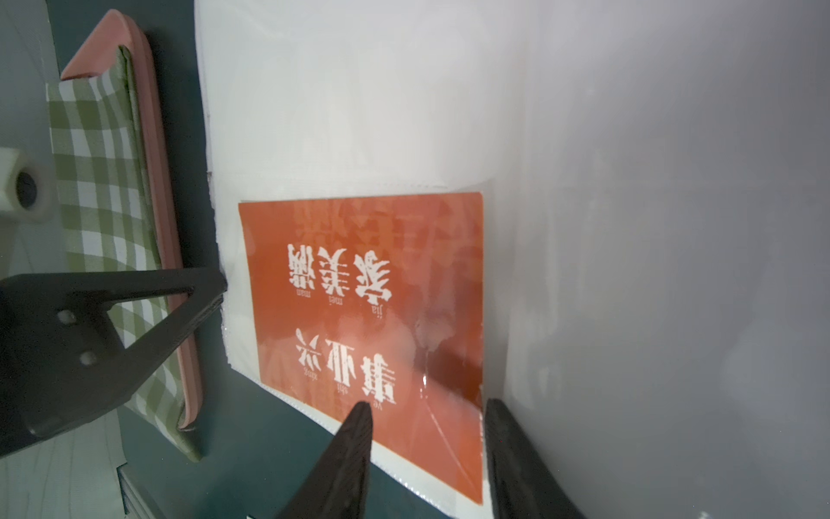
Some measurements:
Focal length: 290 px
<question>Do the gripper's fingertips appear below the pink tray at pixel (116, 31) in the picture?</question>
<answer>Yes.</answer>
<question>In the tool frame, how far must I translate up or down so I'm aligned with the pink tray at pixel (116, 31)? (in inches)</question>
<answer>The TCP, moving up or down in the tool frame to center on the pink tray at pixel (116, 31), needs to go 5.1 in up.</answer>
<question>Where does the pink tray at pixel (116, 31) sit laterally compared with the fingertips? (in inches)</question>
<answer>8.8 in left or so.</answer>
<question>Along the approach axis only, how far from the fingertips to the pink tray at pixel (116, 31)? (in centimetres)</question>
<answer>The pink tray at pixel (116, 31) is 19.5 cm ahead.</answer>
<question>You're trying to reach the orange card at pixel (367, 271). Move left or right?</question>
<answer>It's left for the orange card at pixel (367, 271).</answer>
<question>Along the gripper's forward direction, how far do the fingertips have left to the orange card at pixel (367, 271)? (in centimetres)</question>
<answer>About 4.4 cm, forward only.</answer>
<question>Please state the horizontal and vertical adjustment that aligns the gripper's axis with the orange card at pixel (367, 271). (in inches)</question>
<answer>The sideways and vertical offset from the gripper's axis to the orange card at pixel (367, 271) is 0.9 in left and 1.1 in up.</answer>
